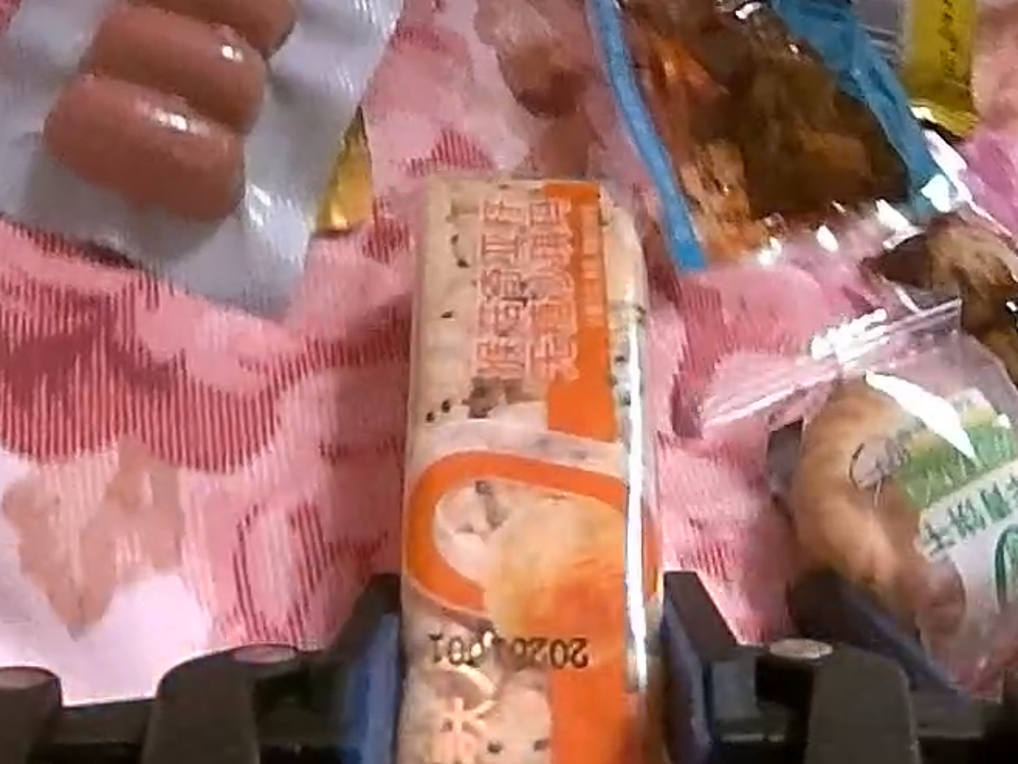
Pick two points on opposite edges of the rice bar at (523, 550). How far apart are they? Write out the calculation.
Physical size ≈ 3.1 cm
Endpoints: (403, 550), (654, 550)
Size in the image = 654 - 403 = 251 px
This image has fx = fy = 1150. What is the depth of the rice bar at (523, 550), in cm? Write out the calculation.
Distance = focal length × physical size / size in the image = 1150 × 3.1 / 251 = 14.2 cm
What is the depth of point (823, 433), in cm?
19.3
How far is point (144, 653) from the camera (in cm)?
15.1
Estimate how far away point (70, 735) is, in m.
0.09
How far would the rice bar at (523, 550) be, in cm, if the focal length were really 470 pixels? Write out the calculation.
Distance = focal length × physical size / size in the image = 470 × 3.1 / 251 = 5.8 cm
